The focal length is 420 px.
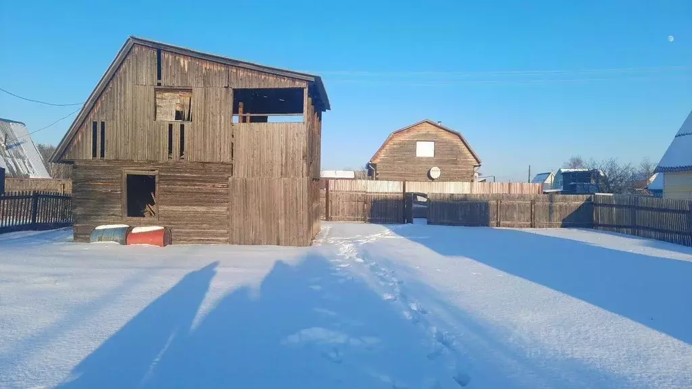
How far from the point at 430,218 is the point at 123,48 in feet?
54.9

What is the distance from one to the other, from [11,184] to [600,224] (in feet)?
123

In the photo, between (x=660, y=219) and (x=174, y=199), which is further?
(x=660, y=219)

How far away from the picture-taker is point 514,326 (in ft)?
20.0

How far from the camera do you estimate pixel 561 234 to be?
1927 centimetres

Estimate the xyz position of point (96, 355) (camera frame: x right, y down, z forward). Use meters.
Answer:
(-2.82, 1.83, 4.80)

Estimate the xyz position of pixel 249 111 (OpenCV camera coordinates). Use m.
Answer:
(-4.11, -3.51, 17.95)

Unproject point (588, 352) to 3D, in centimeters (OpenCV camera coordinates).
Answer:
(295, 192, 515)

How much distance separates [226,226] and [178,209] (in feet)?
5.64

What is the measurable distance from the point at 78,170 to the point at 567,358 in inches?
606

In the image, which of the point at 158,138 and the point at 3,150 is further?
the point at 3,150

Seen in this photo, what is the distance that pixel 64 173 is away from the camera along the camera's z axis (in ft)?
175

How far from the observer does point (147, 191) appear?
1892cm

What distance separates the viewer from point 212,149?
14.2m

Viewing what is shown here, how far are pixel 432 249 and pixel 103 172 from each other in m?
11.5

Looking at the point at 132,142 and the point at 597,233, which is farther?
the point at 597,233

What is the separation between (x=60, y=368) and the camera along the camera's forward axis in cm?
448

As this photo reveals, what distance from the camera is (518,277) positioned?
9430 millimetres

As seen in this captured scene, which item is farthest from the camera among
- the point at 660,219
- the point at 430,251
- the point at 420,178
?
the point at 420,178

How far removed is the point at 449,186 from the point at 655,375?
82.6 feet

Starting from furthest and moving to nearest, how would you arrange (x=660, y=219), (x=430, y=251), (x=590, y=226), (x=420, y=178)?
(x=420, y=178) > (x=590, y=226) > (x=660, y=219) > (x=430, y=251)

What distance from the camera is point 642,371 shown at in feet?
15.2

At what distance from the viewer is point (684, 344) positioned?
5.40 metres
